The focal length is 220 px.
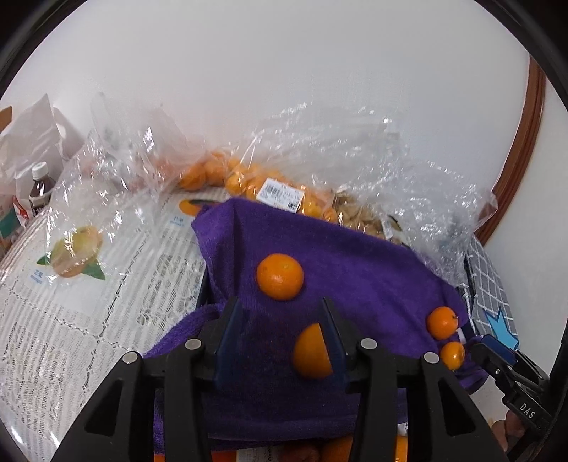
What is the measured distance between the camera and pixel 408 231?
0.290 meters

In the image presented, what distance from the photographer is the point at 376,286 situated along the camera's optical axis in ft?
0.793

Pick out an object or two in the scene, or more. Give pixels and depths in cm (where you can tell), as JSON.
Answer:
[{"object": "bottle", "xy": [39, 185]}, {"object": "orange", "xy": [311, 352], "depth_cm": 12.6}, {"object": "lace tablecloth", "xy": [71, 338]}, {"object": "purple towel", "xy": [355, 270], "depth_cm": 25.4}]

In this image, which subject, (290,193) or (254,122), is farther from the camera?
(254,122)

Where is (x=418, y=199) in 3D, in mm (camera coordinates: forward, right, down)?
(300, 226, -78)

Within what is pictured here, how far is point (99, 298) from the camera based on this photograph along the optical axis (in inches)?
4.90

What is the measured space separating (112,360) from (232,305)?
100 millimetres

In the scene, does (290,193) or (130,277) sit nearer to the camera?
(130,277)

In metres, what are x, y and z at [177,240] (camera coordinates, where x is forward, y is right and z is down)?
(0.203, -0.103, -0.006)

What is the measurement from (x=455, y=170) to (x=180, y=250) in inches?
23.56

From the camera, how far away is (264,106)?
30.9cm

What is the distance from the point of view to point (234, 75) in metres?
0.270

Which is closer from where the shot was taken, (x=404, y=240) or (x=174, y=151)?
(x=174, y=151)

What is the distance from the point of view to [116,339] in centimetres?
11.1

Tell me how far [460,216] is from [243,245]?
33.7 cm

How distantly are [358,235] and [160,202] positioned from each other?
0.777ft

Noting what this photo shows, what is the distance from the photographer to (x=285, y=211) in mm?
237

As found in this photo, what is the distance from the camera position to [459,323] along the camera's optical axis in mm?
209
